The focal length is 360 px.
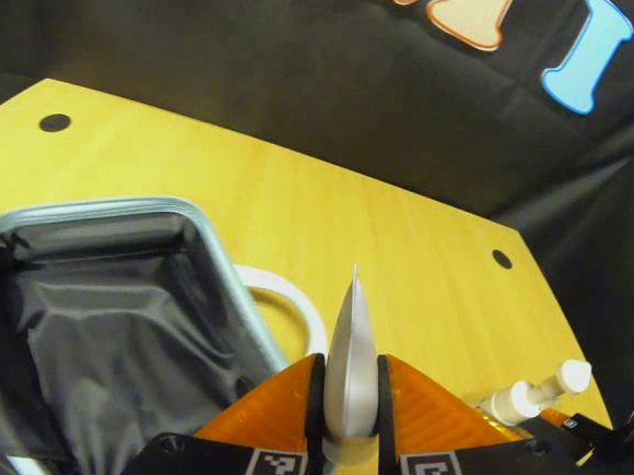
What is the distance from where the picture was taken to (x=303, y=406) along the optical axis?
0.095 m

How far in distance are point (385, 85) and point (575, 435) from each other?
0.586 meters

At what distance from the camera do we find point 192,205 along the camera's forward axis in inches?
12.87

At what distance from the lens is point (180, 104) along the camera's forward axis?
21.24 inches

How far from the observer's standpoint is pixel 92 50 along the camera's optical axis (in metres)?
0.429

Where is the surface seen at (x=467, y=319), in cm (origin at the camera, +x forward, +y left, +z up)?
(45.6, -21.1, -13.7)

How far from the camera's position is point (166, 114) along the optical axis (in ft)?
1.825

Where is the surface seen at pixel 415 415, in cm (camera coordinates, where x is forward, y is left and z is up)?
(8.8, -2.7, -6.0)

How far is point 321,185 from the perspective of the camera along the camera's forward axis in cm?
57.5

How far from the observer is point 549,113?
512 millimetres

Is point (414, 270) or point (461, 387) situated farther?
point (414, 270)

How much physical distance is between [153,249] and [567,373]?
0.377 meters

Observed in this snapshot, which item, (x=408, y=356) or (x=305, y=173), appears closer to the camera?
(x=408, y=356)

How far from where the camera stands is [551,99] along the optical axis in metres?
0.489

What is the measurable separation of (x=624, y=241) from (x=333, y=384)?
2.768 ft

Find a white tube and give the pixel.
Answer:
[352,360]

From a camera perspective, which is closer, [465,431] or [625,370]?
[465,431]

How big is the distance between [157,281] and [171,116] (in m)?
0.393
